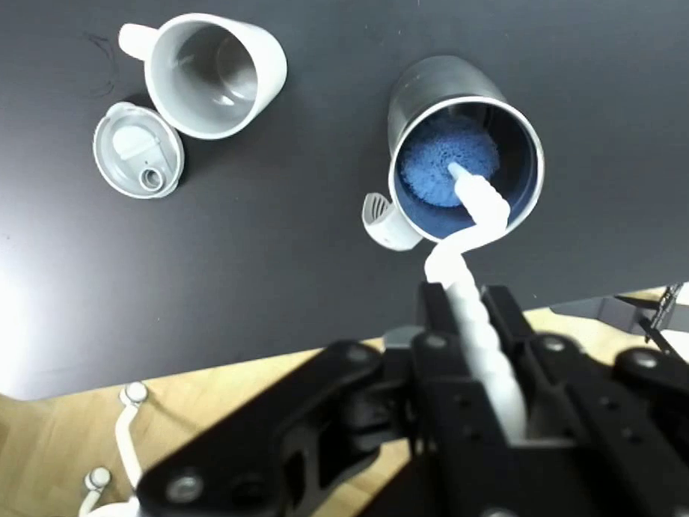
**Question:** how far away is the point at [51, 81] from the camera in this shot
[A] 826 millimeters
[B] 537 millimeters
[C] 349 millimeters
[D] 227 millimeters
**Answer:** [B] 537 millimeters

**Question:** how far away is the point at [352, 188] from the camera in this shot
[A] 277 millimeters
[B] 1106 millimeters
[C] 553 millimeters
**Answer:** [C] 553 millimeters

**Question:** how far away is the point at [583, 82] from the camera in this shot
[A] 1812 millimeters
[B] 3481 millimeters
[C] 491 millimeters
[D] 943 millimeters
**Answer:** [C] 491 millimeters

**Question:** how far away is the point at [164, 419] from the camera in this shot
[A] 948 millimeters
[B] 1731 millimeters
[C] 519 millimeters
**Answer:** [B] 1731 millimeters

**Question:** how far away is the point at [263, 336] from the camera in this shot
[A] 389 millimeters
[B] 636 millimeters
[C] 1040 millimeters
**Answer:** [B] 636 millimeters

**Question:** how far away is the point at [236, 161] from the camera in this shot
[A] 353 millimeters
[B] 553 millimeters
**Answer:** [B] 553 millimeters

